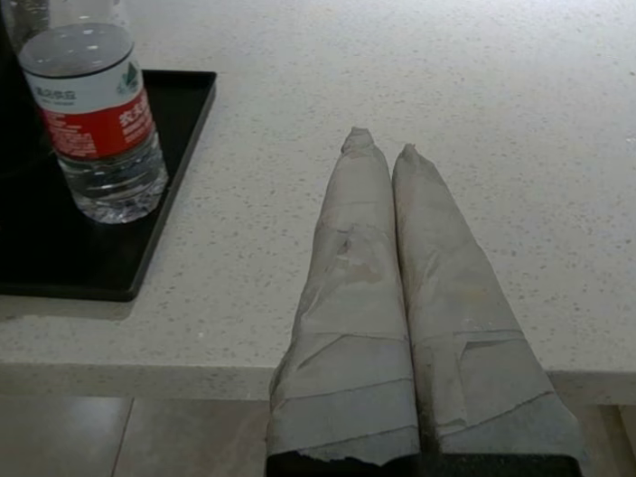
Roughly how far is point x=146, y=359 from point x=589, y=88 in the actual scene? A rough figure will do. 441 mm.
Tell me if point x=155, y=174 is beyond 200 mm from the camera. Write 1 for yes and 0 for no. 1
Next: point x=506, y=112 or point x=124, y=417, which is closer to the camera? Point x=506, y=112.
